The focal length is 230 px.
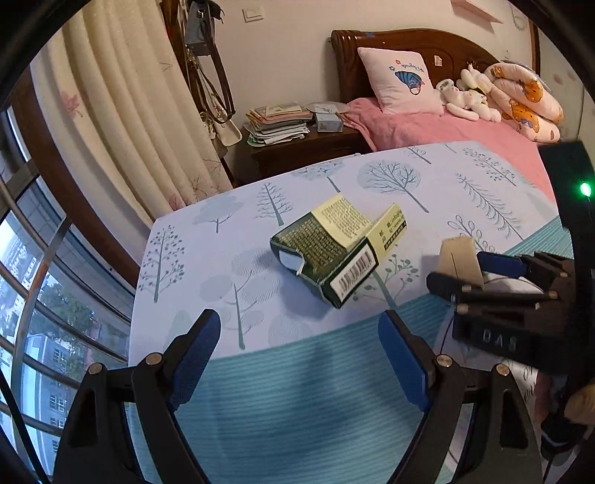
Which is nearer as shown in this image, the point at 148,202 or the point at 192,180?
the point at 148,202

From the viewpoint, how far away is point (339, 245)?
0.179 meters

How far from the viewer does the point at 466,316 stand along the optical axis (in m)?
0.094

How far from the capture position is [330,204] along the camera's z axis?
218 millimetres

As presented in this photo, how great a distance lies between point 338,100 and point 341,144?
1.434ft

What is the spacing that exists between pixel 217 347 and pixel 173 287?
9.4 centimetres

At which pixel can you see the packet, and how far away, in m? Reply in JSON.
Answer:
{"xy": [459, 257], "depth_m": 0.150}

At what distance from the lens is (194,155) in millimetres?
531

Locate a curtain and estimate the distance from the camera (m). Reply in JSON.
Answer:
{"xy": [123, 123], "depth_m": 0.286}

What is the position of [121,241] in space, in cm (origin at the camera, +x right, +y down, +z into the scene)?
(-39.6, -2.4, 41.0)

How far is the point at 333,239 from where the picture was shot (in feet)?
0.610

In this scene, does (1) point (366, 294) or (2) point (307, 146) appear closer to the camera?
(1) point (366, 294)

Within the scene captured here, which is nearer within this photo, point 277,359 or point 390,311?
point 390,311

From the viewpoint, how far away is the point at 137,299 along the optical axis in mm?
225

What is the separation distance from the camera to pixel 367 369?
14.8 centimetres

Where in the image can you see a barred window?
(34, 279)

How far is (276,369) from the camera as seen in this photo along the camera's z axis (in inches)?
6.32

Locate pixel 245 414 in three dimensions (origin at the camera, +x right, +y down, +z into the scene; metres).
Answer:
(-0.038, 0.123, 0.139)

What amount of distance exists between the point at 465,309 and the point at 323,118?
891 millimetres

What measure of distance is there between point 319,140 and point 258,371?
0.836 metres

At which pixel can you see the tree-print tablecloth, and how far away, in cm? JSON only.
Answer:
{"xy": [260, 410], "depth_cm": 14.0}
